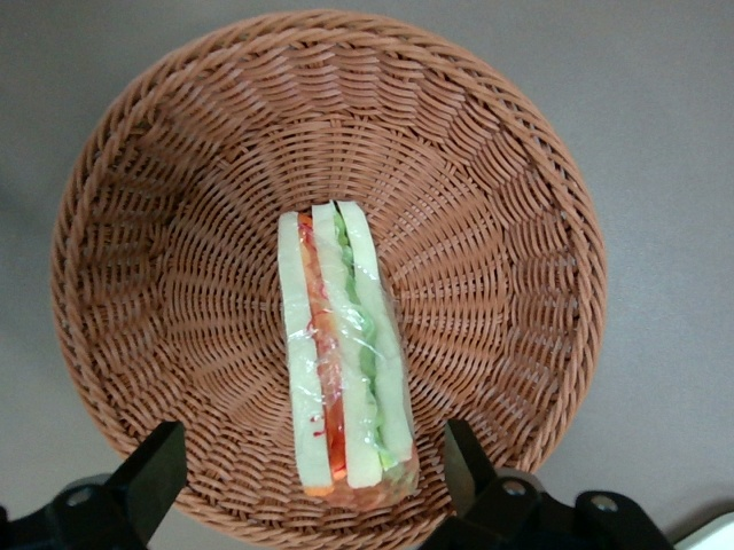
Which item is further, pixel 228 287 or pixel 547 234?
pixel 228 287

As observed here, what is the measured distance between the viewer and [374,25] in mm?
204

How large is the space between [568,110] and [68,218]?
280 millimetres

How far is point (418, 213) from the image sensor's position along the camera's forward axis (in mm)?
260

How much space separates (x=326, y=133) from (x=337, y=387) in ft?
0.49

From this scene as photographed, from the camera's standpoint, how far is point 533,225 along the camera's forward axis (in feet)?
0.78

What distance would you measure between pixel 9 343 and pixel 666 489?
46.2 cm

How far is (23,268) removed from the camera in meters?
0.29

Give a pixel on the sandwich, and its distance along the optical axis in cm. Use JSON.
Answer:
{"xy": [342, 355], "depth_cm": 18.7}

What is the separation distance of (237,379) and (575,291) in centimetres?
20.5

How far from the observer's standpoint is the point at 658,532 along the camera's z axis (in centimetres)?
9.1

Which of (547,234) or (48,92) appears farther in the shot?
(48,92)

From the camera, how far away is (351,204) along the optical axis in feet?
0.81

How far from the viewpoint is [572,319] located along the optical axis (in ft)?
0.76

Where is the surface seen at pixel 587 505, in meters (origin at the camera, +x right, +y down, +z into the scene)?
(0.049, 0.051, 0.099)

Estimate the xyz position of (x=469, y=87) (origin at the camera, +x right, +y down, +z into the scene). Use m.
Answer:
(0.046, -0.089, 0.205)

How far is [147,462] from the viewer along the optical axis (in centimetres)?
12.0

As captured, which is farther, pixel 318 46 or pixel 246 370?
pixel 246 370
